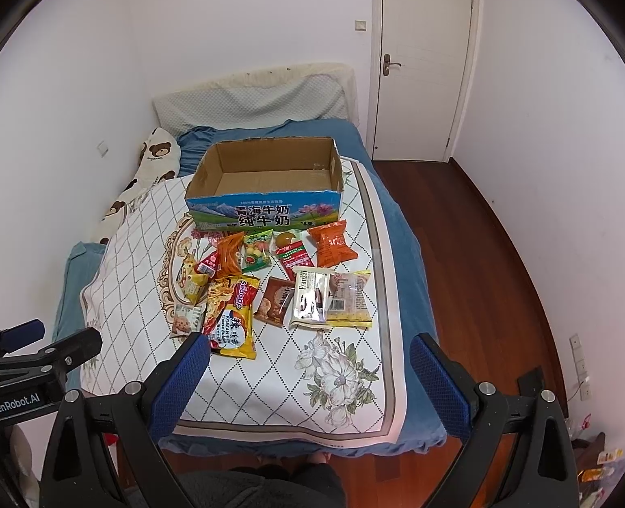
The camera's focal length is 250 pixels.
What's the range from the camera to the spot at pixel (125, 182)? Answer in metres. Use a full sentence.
From where the picture was taken, the spot at pixel (125, 182) is about 1.21 meters away.
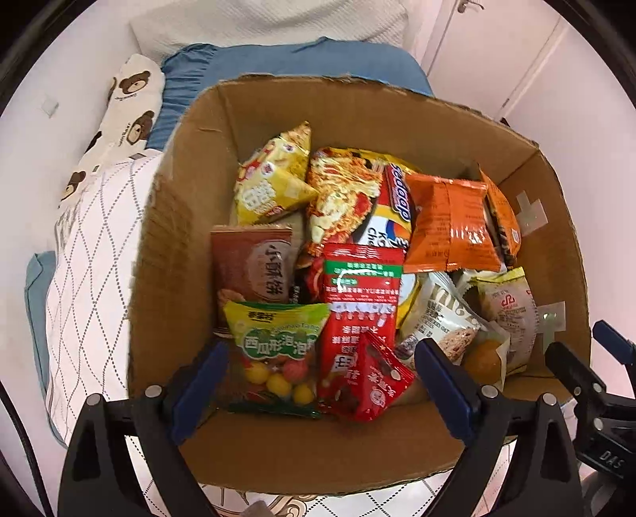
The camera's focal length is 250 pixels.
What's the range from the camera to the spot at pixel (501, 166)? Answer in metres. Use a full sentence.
From where the picture was taken, the spot at pixel (501, 166) is about 0.20 meters away.
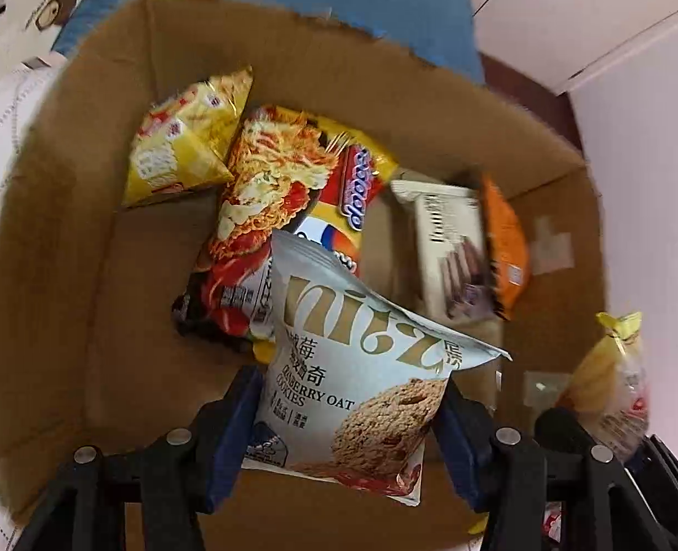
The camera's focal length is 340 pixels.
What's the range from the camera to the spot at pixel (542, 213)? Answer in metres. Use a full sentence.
From where the picture was taken, the spot at pixel (542, 213) is about 0.25 meters away.
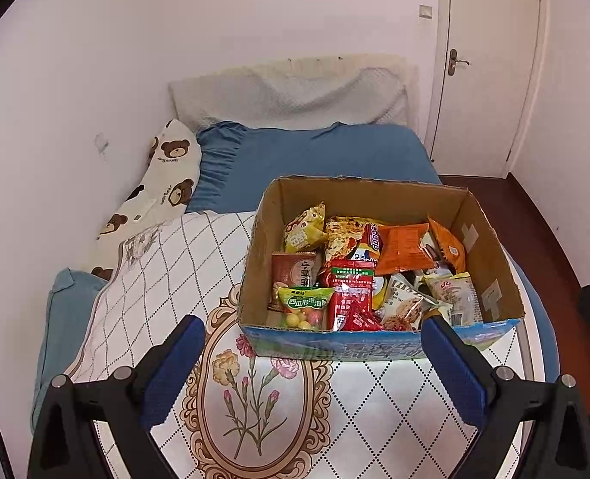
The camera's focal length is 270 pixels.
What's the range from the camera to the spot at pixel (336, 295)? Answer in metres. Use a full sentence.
From where the picture was taken, the spot at pixel (336, 295) is about 0.35 meters away.
